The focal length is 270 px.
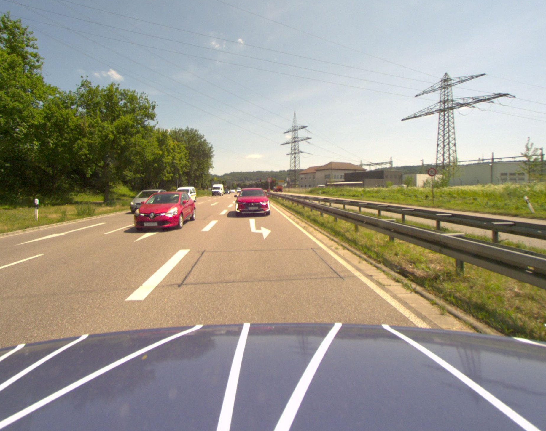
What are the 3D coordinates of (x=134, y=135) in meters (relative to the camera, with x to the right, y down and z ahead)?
(-11.63, -6.62, 20.87)

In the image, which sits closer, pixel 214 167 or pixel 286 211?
pixel 286 211

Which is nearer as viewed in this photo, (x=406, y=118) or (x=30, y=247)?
(x=30, y=247)

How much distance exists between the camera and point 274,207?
799 inches

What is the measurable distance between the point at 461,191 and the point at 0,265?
34.0 m

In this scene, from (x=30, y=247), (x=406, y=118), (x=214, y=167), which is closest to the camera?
(x=30, y=247)

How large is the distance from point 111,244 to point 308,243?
19.9 ft

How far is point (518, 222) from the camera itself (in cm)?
1476

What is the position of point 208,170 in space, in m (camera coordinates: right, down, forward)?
(-17.54, -11.90, 68.41)

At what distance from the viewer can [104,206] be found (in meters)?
20.5

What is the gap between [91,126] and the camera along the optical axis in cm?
1783

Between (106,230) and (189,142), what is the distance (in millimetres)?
40122

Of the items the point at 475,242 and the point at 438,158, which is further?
the point at 438,158

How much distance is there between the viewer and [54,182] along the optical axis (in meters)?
26.1

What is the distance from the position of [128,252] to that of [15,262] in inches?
101

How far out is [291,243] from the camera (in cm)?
806

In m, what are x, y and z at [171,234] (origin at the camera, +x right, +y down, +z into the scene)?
(-3.78, 0.68, 9.65)

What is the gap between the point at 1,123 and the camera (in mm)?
14129

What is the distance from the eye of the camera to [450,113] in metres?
53.9

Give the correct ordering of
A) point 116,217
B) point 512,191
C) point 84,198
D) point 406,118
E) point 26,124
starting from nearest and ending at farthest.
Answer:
point 116,217, point 26,124, point 512,191, point 84,198, point 406,118

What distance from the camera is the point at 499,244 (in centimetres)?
784

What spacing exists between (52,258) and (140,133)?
18236mm

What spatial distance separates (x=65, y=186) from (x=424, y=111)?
67.1m
